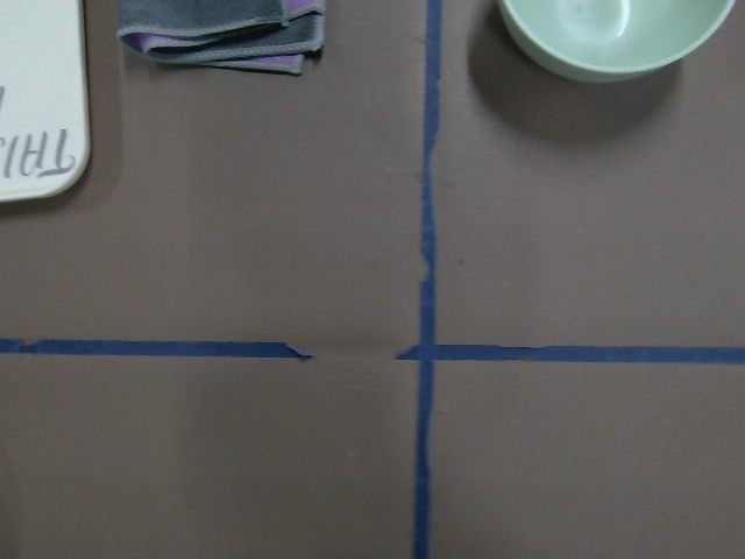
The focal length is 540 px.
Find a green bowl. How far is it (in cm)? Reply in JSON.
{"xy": [580, 40], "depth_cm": 34.9}
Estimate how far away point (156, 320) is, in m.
0.353
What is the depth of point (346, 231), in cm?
35.0
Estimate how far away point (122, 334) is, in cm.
35.4
